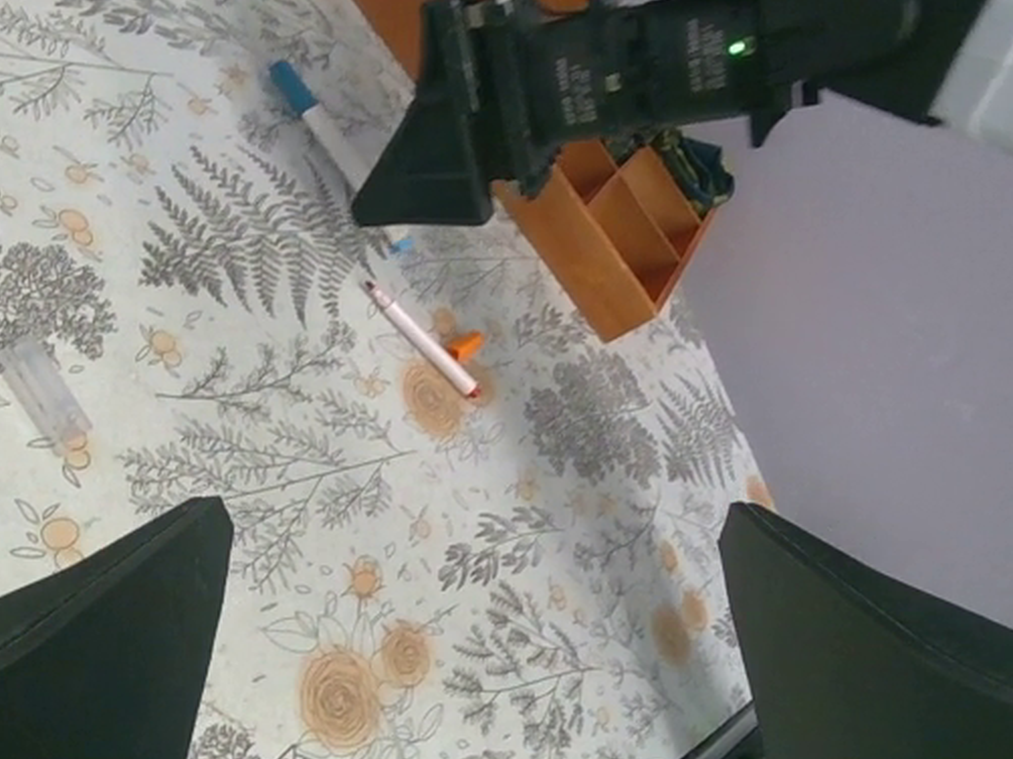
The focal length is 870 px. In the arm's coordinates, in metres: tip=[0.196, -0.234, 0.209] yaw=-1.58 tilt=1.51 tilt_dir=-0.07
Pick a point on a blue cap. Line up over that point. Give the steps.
Blue cap: at (283, 73)
Where the gripper would land: (27, 735)
Gap right in the picture: about 0.027 m
Gap up in the picture: about 0.356 m
Picture right, in the arm's axes = (cos(yaw), sin(yaw)) = (cos(-1.58), sin(-1.58)) = (-0.009, -1.000)
Picture up, in the arm's axes = (-sin(yaw), cos(yaw)) = (1.000, -0.009)
Move = gap right * picture right + gap up * picture up = 0.027 * (-0.009, -1.000) + 0.356 * (1.000, -0.009) = (0.356, -0.030) m
Goal = tip + move = (0.196, -0.234) + (0.356, -0.030) = (0.552, -0.264) m
Distance to move = sqrt(0.356^2 + (-0.030)^2) = 0.357 m
Lined up already (within 0.02 m)? 0.357 >= 0.02, so no
